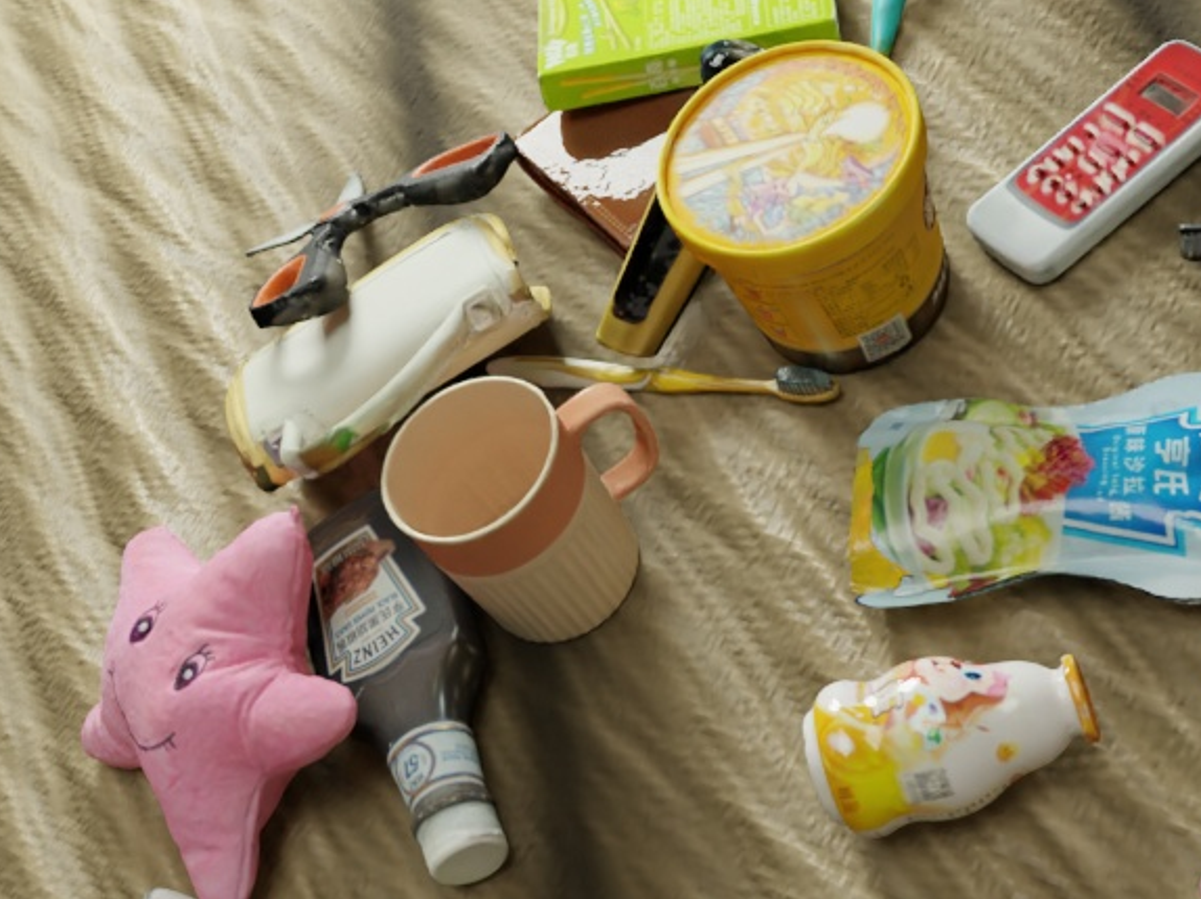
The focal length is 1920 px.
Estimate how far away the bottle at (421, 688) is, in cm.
87.8
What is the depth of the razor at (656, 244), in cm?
92.2
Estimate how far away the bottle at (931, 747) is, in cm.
74.8
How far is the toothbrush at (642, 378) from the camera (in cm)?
92.7
